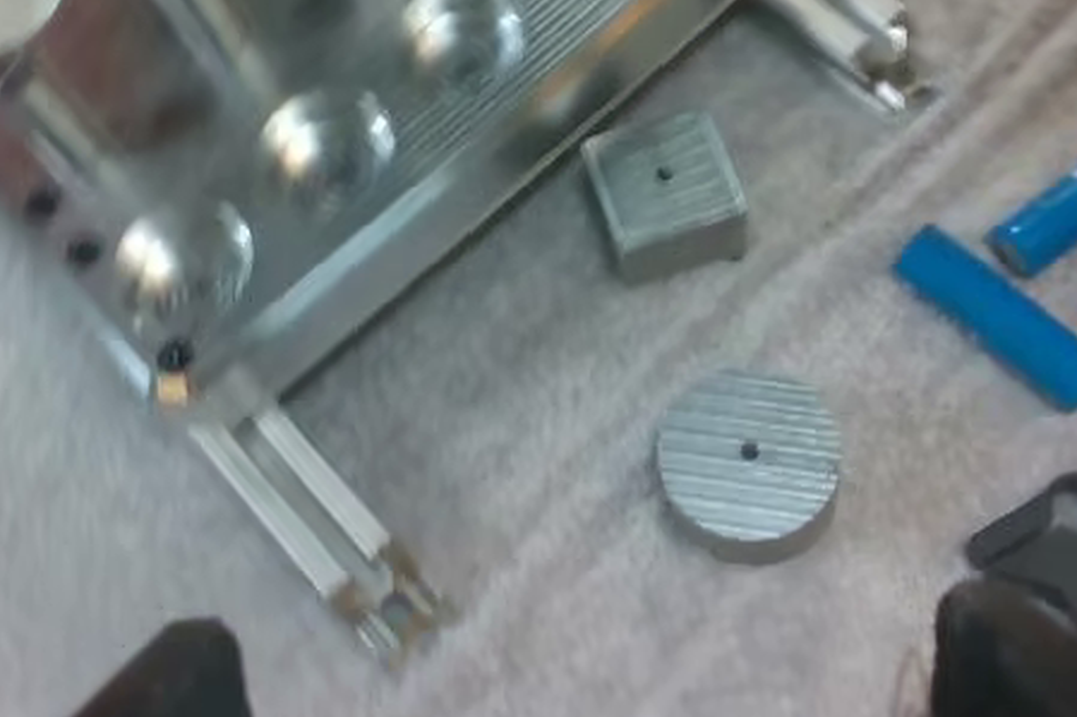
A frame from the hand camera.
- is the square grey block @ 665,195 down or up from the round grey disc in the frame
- Up
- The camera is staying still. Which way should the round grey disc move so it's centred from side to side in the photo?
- Left
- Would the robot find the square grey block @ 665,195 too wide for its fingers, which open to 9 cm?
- No
